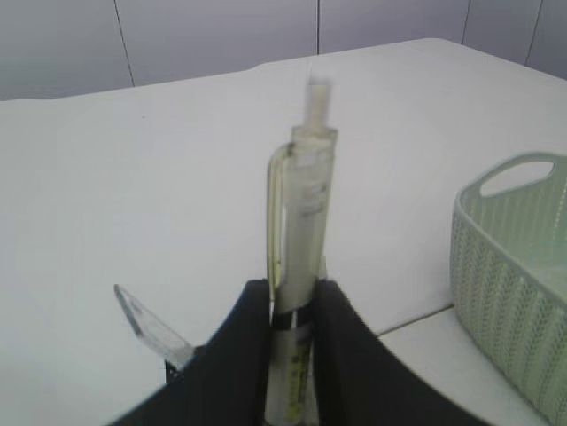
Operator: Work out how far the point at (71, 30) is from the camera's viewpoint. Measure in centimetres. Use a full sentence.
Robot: The point at (71, 30) appears at a camera distance of 74.0 centimetres.
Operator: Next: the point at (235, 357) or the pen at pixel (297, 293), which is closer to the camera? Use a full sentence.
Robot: Between the point at (235, 357) and the pen at pixel (297, 293), the one that comes first in depth is the point at (235, 357).
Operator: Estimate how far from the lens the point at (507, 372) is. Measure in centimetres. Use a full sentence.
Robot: From the lens, the point at (507, 372) is about 25.9 centimetres away.
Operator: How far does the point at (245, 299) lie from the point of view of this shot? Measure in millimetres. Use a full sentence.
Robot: The camera sees the point at (245, 299) at a depth of 105 millimetres.
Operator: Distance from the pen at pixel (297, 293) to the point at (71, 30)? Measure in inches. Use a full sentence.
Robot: The distance of the point at (71, 30) from the pen at pixel (297, 293) is about 31.1 inches.
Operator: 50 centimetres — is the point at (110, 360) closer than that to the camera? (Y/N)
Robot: Y
